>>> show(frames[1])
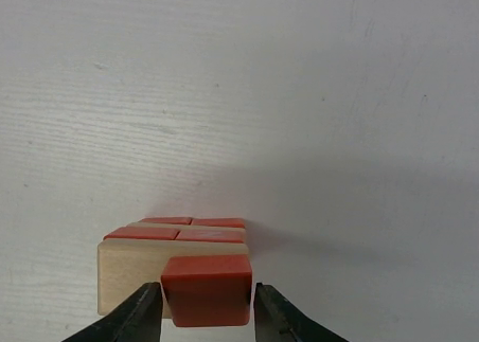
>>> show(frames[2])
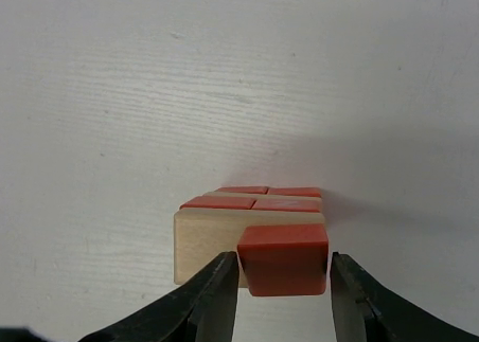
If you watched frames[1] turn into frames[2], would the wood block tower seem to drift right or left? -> Right.
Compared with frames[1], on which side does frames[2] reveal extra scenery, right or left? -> Left.
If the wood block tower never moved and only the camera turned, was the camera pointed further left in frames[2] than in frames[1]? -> Yes.
